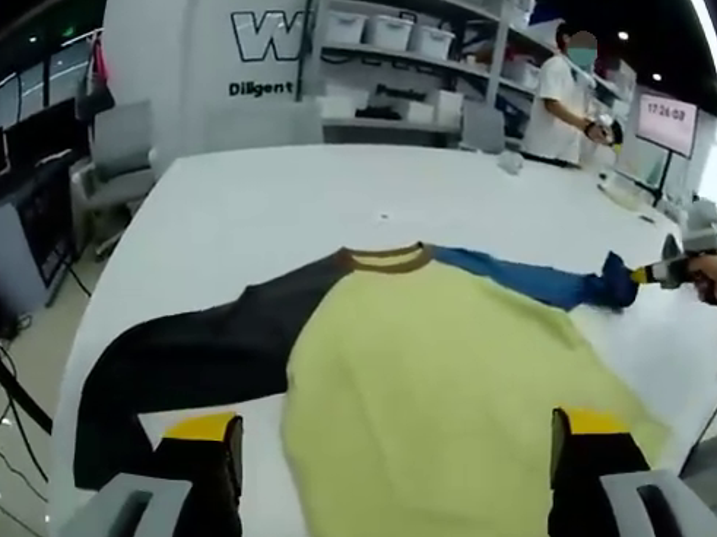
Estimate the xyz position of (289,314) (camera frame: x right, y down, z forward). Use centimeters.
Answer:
(-7.3, 4.8, 31.9)

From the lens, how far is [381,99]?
8.416ft

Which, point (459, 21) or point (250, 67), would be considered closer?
point (250, 67)

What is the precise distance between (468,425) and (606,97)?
572.1cm

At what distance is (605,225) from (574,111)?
0.968m

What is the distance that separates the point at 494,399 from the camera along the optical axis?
24.6 centimetres

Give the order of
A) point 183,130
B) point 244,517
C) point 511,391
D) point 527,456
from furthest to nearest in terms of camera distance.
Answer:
point 183,130
point 511,391
point 527,456
point 244,517

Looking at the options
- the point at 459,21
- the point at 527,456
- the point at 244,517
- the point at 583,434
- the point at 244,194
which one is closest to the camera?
the point at 583,434

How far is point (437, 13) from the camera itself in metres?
2.102

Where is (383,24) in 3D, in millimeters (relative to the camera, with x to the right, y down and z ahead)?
(128, -1707, 1659)

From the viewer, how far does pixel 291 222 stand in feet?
1.660

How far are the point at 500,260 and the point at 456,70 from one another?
2.954 metres

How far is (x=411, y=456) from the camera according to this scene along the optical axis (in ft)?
0.658

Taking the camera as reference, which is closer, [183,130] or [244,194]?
[244,194]

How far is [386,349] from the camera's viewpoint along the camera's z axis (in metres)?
0.290

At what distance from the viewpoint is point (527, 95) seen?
2757 mm

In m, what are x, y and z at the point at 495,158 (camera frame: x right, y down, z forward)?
(0.593, -0.490, 1.204)

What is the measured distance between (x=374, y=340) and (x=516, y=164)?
1.013 metres

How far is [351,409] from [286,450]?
64mm

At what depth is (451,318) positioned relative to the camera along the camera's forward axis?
0.332 m

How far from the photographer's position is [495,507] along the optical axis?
16.2 centimetres

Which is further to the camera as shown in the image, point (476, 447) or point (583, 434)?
point (476, 447)

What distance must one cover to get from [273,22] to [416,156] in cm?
204.7
